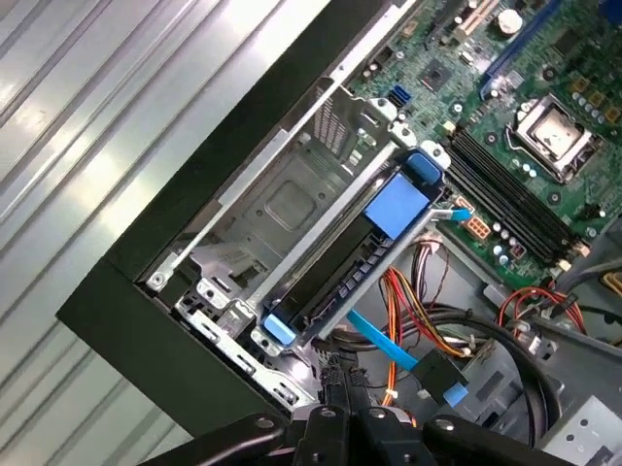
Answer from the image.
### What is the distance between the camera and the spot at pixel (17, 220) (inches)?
13.6

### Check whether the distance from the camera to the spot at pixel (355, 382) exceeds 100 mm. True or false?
true

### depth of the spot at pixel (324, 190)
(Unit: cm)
34.1

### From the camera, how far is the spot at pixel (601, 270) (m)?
0.318

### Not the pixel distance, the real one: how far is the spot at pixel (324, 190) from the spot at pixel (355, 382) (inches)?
8.5

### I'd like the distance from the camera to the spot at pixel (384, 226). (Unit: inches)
7.4

